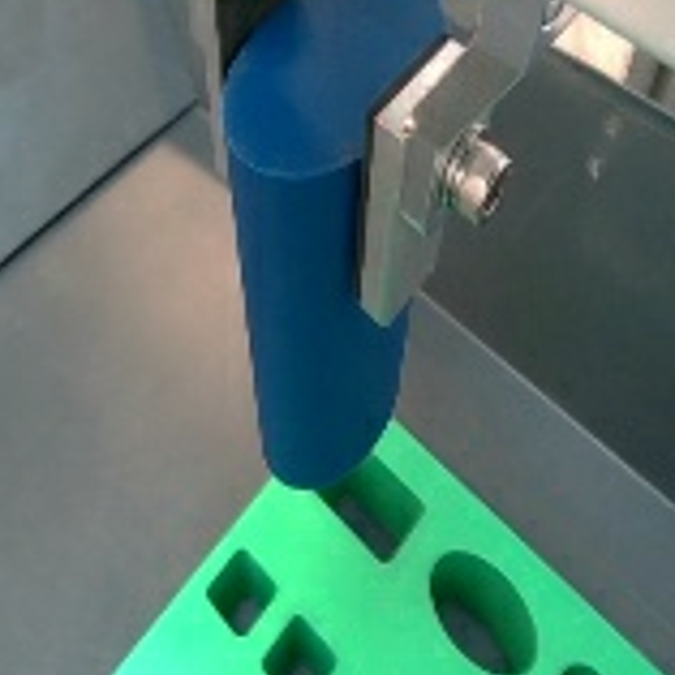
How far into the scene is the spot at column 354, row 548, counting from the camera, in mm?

348 millimetres

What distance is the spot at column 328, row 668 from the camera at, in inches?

13 inches

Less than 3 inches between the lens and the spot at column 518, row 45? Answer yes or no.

No

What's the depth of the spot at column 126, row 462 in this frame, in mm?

423 millimetres

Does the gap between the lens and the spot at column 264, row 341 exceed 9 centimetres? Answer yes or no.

Yes

